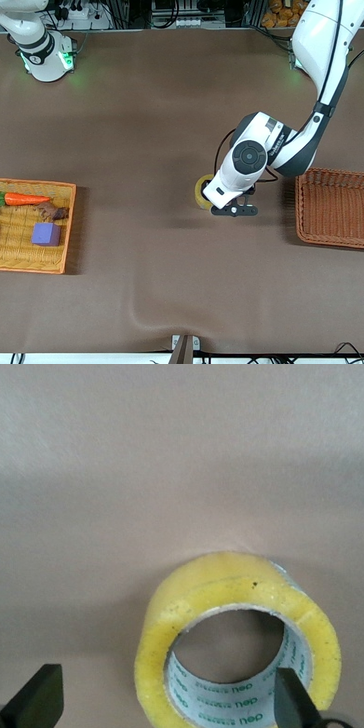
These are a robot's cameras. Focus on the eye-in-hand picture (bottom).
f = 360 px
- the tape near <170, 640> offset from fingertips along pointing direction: 1.5 cm.
